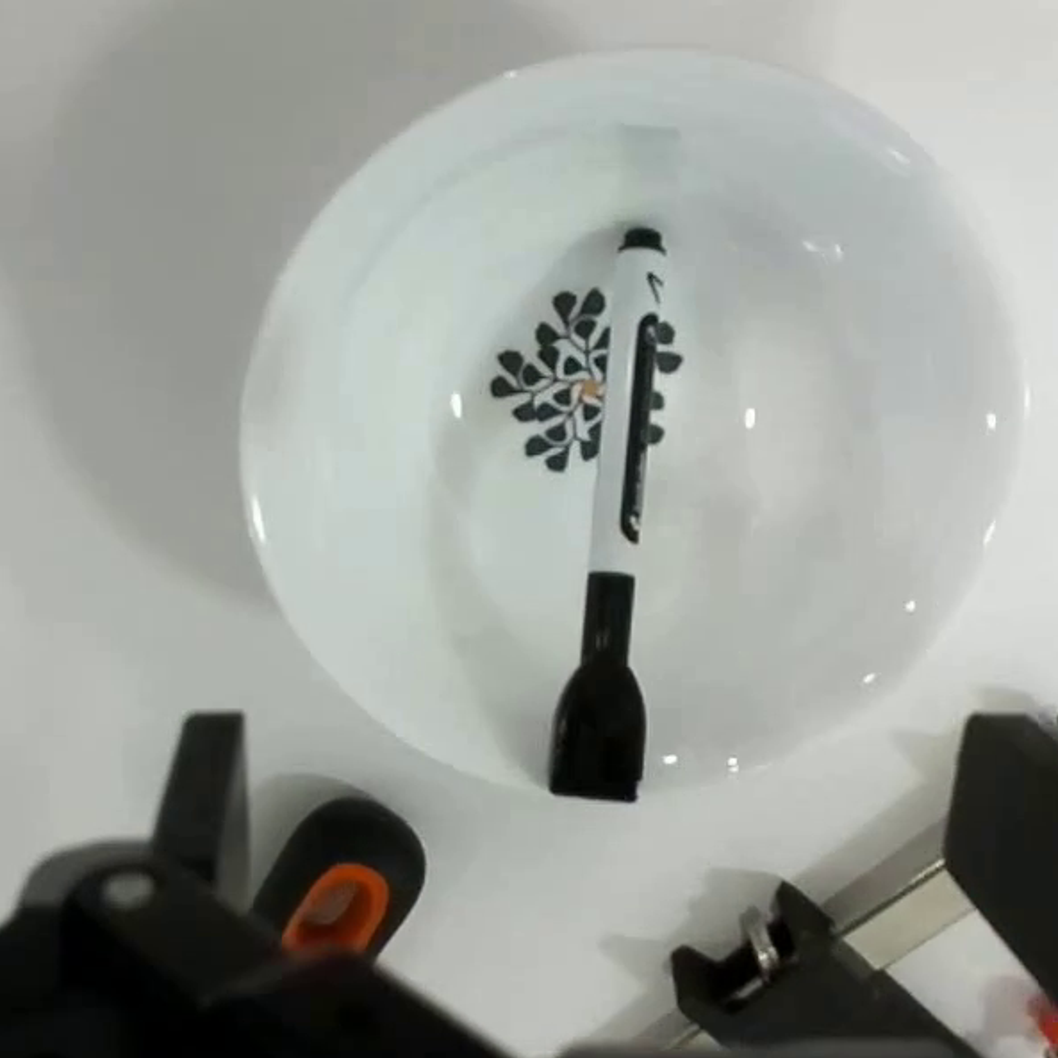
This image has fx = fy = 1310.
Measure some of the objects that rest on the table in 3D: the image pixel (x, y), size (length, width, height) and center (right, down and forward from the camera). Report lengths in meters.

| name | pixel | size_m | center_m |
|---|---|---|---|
| white bowl | [841, 416] | [0.149, 0.149, 0.056] | [0.018, -0.023, 0.290] |

